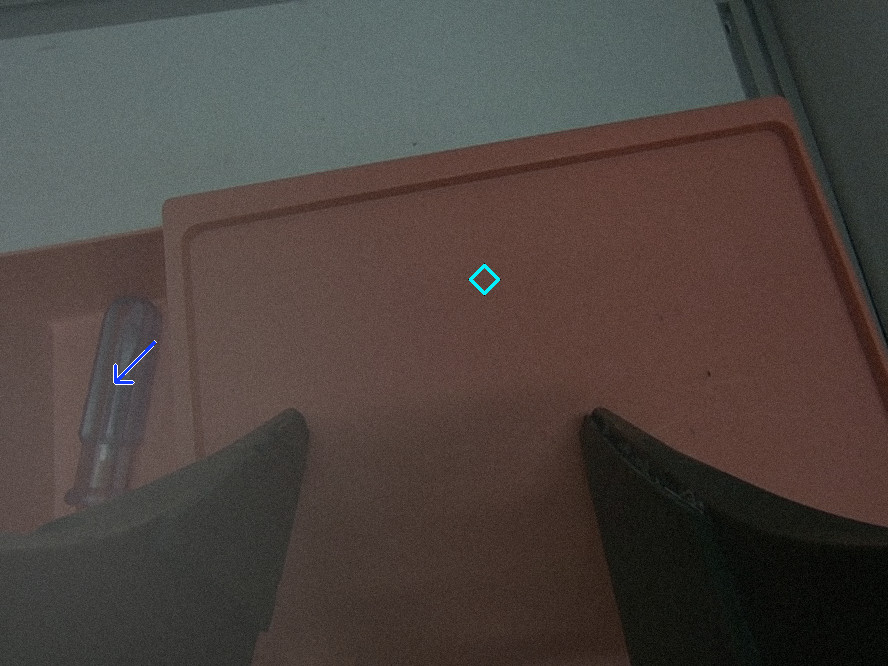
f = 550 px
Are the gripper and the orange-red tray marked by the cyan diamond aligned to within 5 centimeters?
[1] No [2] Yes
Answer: 2
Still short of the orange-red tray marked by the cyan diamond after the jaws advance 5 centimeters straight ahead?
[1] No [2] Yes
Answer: 1
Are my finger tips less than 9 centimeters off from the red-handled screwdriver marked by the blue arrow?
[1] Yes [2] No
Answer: 2
